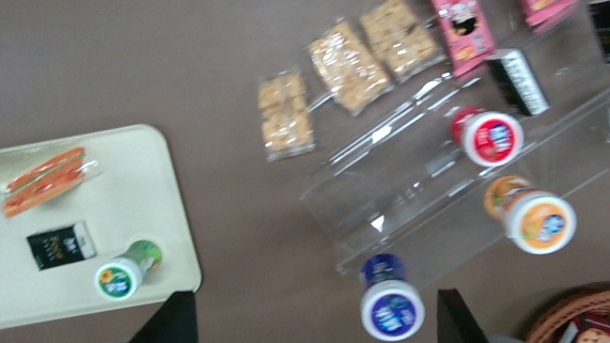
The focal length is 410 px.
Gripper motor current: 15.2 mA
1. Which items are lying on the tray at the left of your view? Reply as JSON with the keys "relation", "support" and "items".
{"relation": "on", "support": "white tray", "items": ["wrapped sandwich", "small black box", "green and white canister"]}
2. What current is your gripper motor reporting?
My gripper motor is reporting a current of 15.2 mA.
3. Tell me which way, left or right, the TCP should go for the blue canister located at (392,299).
right
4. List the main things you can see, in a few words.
Tray, wrapped sandwich, canisters, cracker packs, black boxes, pink packets, clear rack, basket
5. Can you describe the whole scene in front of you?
A brown-grey surface holds a pale tray on the left with a wrapped sandwich, a small black box and a green-labelled canister. On the right is a clear plastic rack with red, orange and blue canisters, packs of crackers, pink packets and a black box on or around it. Part of a woven basket shows in the bottom right corner, and dark gripper fingers reach in from the bottom edge.
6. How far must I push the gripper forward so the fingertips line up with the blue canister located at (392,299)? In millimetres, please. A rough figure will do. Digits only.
210
